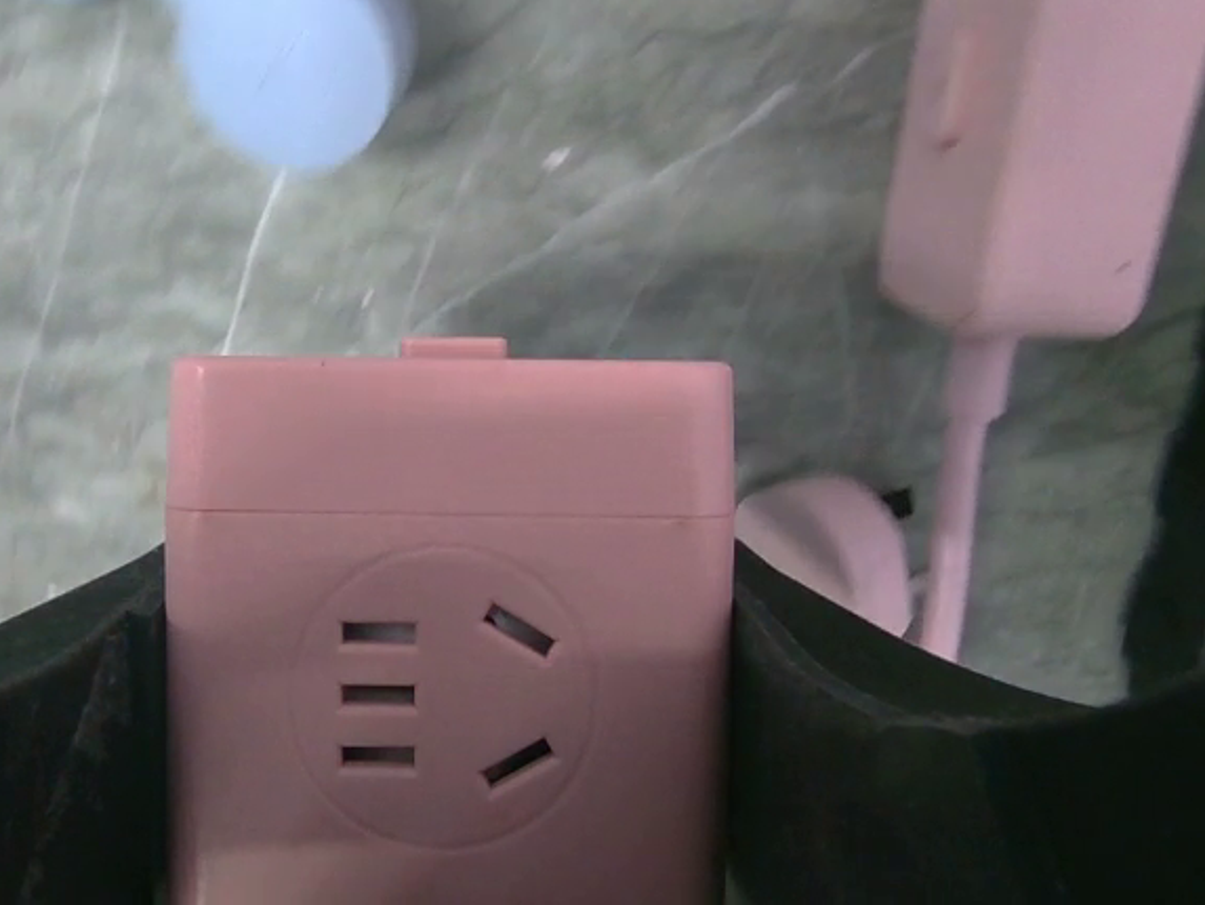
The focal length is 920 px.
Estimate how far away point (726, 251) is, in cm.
18.3
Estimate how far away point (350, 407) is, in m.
0.091
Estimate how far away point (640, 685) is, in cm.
9.1
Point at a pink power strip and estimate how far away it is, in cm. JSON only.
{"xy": [451, 525], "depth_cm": 9.0}
